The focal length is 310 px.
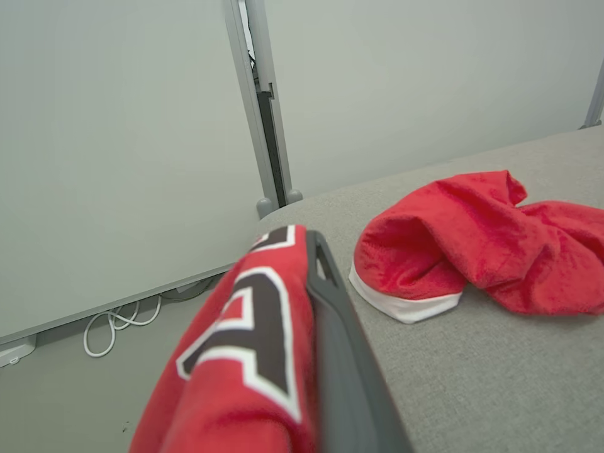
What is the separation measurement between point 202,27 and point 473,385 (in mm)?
659

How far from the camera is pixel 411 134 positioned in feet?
2.640

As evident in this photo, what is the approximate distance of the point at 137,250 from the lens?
2.351ft

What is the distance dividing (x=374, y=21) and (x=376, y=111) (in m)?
0.188

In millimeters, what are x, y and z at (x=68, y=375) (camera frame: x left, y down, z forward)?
(536, 343, 684)

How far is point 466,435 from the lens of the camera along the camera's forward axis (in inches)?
7.37

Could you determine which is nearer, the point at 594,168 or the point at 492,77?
the point at 594,168

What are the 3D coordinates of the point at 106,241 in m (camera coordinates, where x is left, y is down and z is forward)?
(0.440, 0.033, 0.682)

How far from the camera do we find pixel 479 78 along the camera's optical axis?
78.2cm

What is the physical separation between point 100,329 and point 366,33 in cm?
96.2

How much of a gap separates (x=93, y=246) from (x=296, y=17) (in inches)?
25.46

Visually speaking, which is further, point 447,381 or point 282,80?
point 282,80

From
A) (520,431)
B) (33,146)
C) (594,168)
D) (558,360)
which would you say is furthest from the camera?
(33,146)

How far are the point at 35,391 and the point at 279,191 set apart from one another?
2.355ft

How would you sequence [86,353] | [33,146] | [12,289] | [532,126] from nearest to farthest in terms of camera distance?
[33,146]
[12,289]
[86,353]
[532,126]

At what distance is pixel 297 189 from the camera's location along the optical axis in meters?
0.783

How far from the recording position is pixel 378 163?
0.820m

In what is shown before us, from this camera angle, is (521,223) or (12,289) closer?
(521,223)

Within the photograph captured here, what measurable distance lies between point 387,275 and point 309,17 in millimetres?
566

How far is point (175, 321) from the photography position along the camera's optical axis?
783 mm

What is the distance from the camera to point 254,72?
0.628 metres

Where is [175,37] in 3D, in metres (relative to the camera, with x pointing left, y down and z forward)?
(0.229, -0.343, 0.545)

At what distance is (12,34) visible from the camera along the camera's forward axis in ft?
1.525
